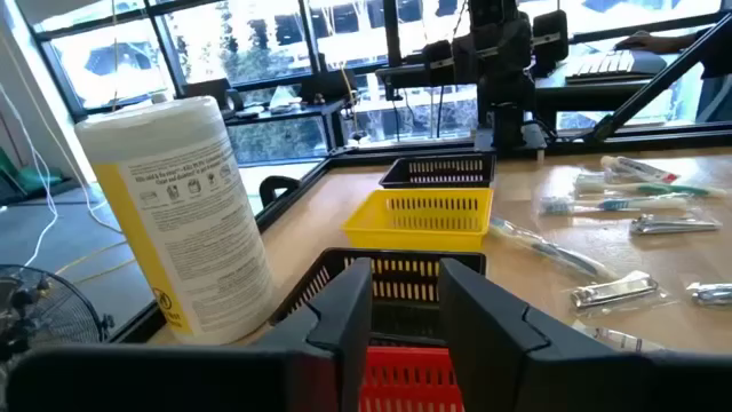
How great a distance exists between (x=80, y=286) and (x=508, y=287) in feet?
8.914

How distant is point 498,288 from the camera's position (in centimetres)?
8.3

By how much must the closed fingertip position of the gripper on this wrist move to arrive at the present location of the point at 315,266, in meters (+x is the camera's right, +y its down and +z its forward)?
(-0.060, 0.032, 0.229)

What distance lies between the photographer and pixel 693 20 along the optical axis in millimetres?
2006

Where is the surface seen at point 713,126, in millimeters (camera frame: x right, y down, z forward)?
(582, -141, 621)

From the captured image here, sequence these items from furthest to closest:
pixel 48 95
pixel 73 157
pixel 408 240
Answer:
1. pixel 73 157
2. pixel 48 95
3. pixel 408 240

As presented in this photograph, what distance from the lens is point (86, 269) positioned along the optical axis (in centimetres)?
246.5

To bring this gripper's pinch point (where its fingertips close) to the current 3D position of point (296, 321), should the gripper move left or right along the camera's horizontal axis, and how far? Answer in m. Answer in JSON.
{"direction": "left", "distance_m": 0.023}

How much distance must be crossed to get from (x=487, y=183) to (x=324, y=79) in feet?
6.520

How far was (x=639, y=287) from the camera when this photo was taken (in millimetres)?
323

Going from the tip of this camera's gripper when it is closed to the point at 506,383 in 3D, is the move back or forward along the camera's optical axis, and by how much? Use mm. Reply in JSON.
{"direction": "back", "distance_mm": 46}

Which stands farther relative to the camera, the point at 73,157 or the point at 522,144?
the point at 73,157

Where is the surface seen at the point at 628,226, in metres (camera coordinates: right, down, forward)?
(0.299, 0.019, 0.423)

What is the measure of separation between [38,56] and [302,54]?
8.931 ft

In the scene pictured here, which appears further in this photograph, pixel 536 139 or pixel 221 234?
pixel 536 139

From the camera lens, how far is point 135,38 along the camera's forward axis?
10.251ft

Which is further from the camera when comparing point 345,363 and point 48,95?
point 48,95

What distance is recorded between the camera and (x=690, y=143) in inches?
23.78

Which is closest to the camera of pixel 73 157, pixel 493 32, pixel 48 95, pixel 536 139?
pixel 493 32

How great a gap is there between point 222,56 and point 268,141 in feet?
3.180

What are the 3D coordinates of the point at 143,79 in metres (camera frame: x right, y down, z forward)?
(-2.016, -1.161, 3.274)

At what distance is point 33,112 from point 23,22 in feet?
2.645

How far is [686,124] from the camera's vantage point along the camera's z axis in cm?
65.4

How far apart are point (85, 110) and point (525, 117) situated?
433.1 centimetres

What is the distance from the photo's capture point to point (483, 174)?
0.565 m

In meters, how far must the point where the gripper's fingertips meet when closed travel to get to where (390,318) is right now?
0.245

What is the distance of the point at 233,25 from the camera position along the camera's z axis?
280.6 cm
